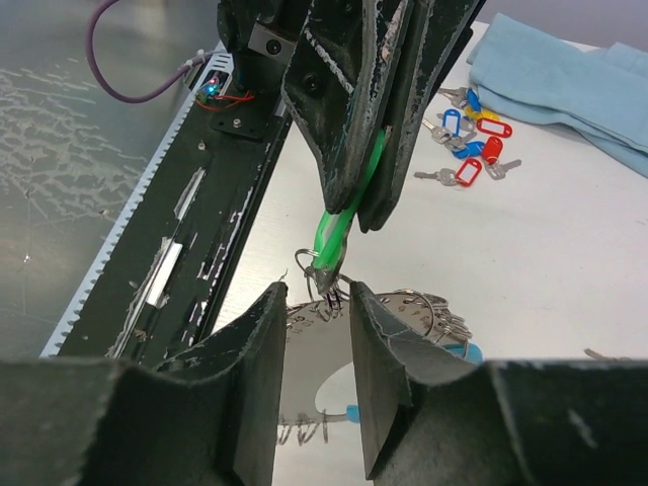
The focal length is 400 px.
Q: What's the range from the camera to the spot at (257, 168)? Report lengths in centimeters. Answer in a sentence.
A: Seen from the camera, the spot at (257, 168) lies at a depth of 47 centimeters.
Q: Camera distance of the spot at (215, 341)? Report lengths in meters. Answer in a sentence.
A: From the lens, the spot at (215, 341) is about 0.09 meters away.
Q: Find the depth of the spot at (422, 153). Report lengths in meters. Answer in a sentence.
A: The spot at (422, 153) is at a depth of 0.50 meters.
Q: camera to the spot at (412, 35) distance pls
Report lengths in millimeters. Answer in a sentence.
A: The camera is separated from the spot at (412, 35) by 110 millimeters.
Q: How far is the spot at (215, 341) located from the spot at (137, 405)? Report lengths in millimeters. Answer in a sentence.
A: The direct distance between the spot at (215, 341) and the spot at (137, 405) works out to 57 millimeters.
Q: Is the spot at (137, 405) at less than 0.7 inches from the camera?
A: no
